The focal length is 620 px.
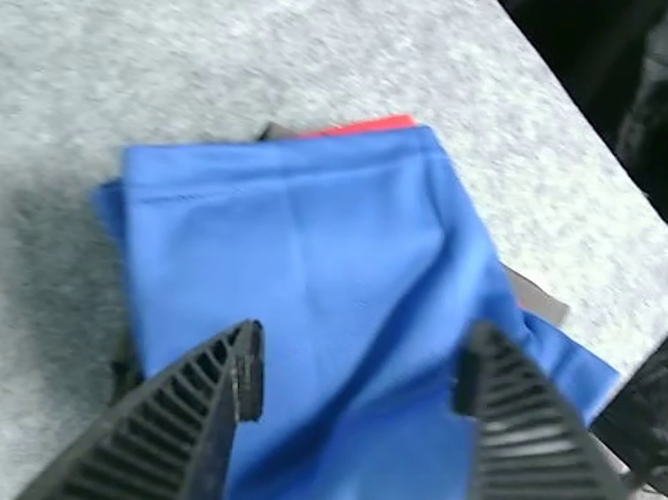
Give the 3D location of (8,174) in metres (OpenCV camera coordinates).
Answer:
(-0.156, -0.036, 0.302)

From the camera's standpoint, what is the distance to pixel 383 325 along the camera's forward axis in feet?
0.942

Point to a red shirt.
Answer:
(368, 125)

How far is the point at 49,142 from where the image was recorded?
0.309 metres

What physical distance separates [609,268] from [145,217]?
0.274 meters

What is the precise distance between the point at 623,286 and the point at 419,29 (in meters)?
0.198

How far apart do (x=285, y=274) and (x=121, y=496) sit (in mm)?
189

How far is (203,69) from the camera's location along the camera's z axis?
33.4 cm

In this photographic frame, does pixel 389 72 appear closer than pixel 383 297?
No

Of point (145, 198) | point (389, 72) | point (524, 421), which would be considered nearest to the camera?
point (524, 421)

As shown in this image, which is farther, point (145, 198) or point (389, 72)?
point (389, 72)

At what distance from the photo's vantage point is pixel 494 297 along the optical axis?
303 mm

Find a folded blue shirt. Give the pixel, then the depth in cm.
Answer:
(303, 242), 27.9 cm

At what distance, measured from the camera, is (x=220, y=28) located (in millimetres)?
340

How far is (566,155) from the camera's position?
382 mm

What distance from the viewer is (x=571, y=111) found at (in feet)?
1.275

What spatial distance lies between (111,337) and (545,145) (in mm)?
270

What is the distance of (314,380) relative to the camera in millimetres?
272

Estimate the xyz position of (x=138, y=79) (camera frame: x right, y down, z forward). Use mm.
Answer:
(-101, -89, 324)
